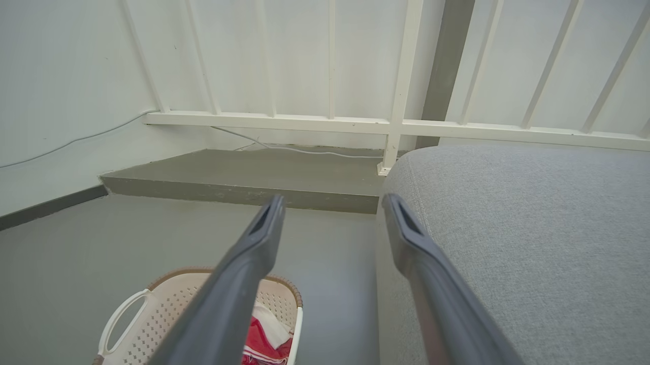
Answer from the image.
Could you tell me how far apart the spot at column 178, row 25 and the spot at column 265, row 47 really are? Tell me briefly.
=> roughly 34.7 centimetres
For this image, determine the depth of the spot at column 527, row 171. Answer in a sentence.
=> It's about 34.6 centimetres away.
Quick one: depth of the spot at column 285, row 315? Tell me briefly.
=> About 44.0 centimetres from the camera.
